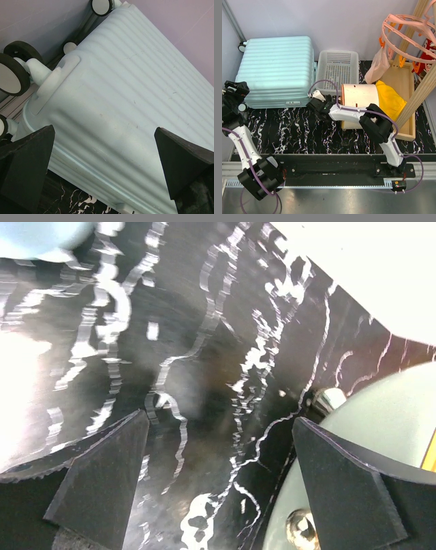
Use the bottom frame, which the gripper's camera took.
Question: Along the approach vector, what's the offset from the TCP to the suitcase seen at (40,239) in centimeters? Just the number.
Answer: 3.6

Question: For the next grasp on the suitcase seen at (40,239), shift left or shift right?
Answer: left

